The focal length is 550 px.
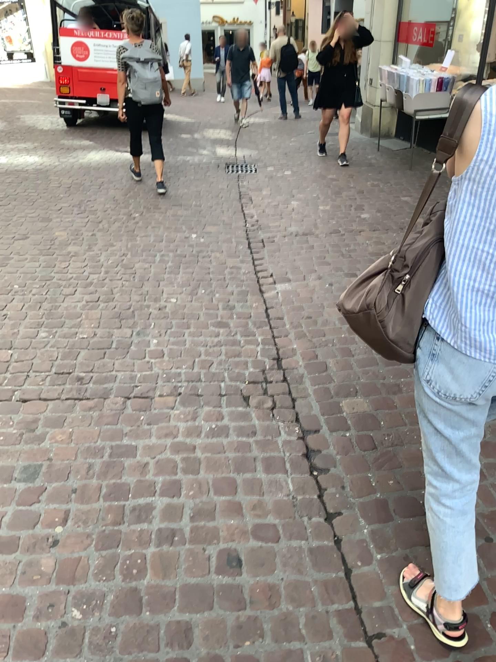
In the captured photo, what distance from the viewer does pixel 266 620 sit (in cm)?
156

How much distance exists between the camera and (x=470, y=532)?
4.52 feet

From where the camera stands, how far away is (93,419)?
91.1 inches

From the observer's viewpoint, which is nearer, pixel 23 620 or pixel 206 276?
pixel 23 620

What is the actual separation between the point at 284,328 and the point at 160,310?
29.4 inches

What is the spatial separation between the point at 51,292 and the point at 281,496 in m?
2.11

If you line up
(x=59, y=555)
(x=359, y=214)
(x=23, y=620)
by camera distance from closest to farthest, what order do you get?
(x=23, y=620)
(x=59, y=555)
(x=359, y=214)

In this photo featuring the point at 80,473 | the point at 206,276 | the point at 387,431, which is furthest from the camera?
the point at 206,276

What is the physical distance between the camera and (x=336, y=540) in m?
1.82

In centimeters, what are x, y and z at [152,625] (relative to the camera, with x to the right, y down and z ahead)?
(-26, 83, 152)

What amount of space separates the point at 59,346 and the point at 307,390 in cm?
129

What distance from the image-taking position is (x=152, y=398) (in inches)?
97.1

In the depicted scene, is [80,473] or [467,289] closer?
[467,289]

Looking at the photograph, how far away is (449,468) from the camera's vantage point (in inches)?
51.2

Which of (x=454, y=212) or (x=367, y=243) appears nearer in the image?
(x=454, y=212)

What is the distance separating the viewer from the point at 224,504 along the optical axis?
6.35 feet

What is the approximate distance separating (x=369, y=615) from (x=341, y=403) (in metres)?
1.01

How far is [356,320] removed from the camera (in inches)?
46.6

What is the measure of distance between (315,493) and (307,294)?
1.69 meters

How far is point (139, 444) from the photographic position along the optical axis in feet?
7.17

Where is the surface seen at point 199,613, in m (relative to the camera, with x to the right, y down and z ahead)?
(-0.14, 0.82, 1.56)

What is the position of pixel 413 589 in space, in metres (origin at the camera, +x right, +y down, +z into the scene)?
(0.45, 0.72, 1.48)

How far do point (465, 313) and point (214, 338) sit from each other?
2011 millimetres
